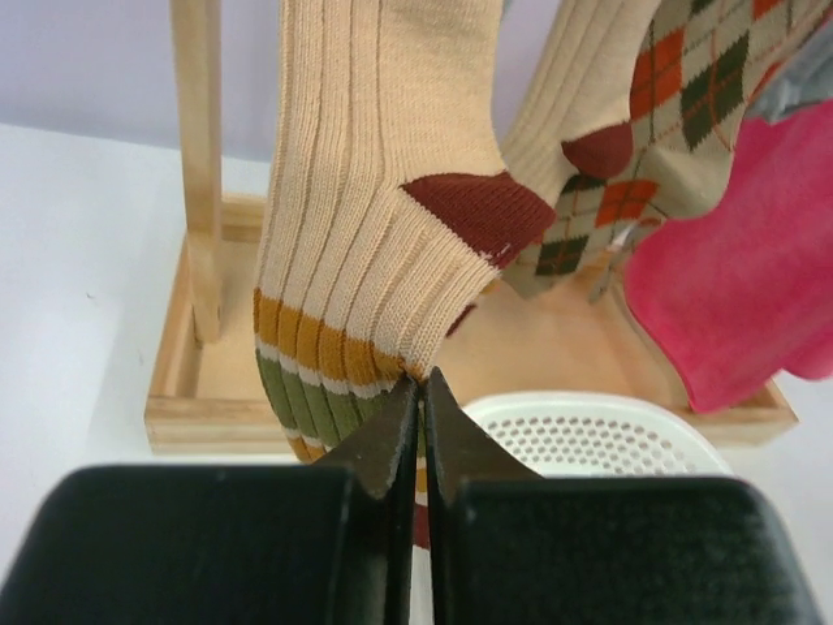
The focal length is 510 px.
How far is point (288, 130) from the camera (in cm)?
14.1
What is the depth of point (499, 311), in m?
0.538
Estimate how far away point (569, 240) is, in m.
0.378
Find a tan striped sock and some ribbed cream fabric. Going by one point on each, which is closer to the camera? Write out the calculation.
Tan striped sock: pixel (397, 215), depth ≈ 13.7 cm
Ribbed cream fabric: pixel (579, 90), depth ≈ 27.3 cm
Depths: 13.7 < 27.3
Closer: tan striped sock
